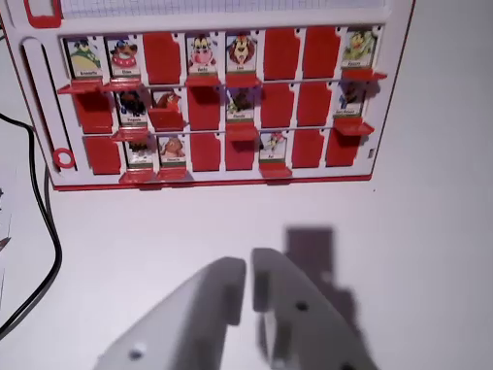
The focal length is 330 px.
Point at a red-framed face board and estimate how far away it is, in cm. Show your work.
Pixel: (151, 94)
Endpoints: (24, 94), (390, 94)
Apparent span = 390 - 24 = 366 px
Actual span ~ 30.1 cm
Distance from the camera = focal length * actual span / apparent span = 330 * 30.1 / 366 = 27.1 cm
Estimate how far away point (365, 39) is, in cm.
26.0
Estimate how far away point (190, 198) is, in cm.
33.4
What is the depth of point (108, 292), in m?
0.31
